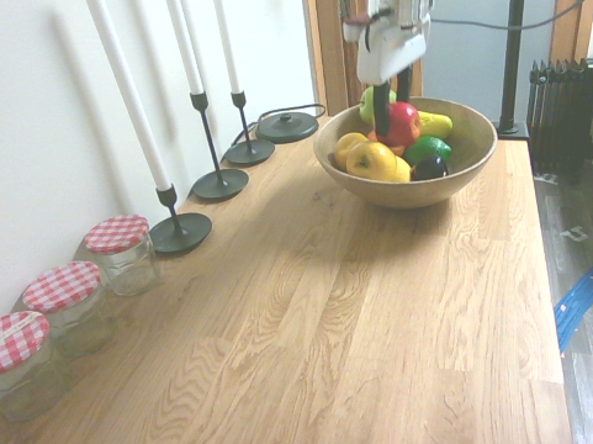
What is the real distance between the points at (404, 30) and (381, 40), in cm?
6.9
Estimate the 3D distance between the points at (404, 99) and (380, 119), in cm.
7.7
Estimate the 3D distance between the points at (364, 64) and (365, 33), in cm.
4.4
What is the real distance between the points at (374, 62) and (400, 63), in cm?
7.9
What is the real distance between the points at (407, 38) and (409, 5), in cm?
7.2
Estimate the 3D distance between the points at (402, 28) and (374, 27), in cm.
6.7
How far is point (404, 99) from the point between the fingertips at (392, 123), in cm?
4.8
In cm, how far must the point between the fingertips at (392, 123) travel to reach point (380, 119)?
5.0
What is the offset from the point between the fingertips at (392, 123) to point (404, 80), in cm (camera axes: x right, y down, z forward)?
2.0, -7.1, -0.8
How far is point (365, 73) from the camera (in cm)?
68.8
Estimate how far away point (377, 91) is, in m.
0.748
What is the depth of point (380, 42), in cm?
66.8
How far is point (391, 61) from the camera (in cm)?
71.2
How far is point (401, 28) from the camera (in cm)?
72.0
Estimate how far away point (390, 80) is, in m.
0.742
